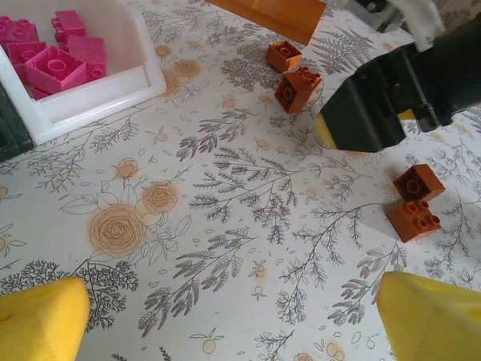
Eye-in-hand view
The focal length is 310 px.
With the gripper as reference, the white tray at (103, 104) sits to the left.
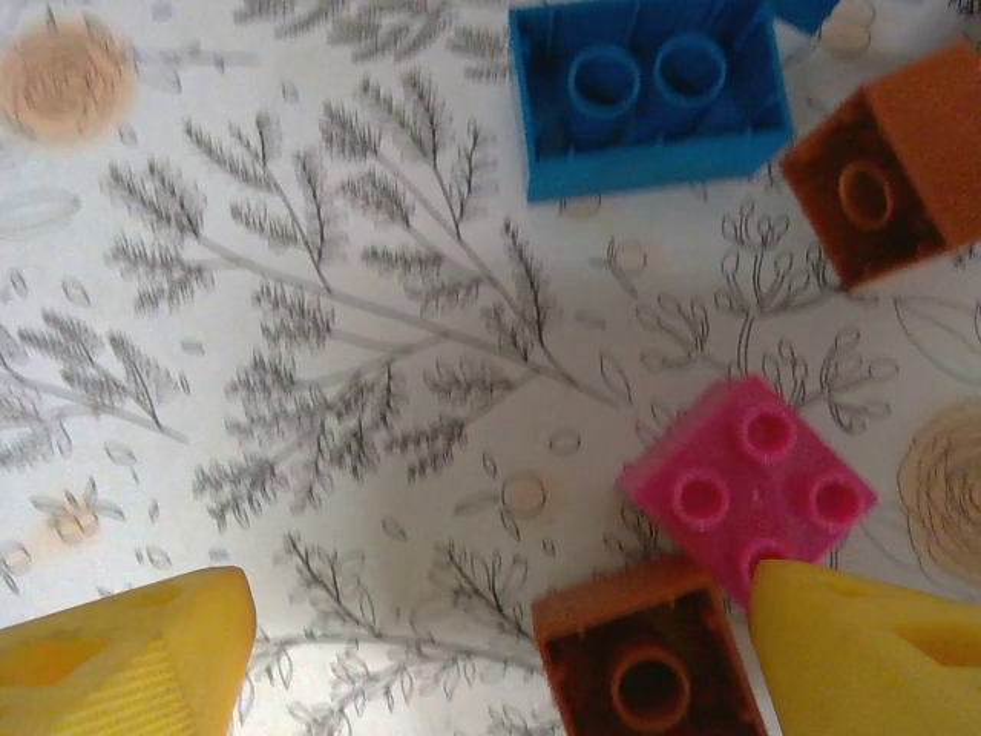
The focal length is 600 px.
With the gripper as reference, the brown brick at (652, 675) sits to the right.
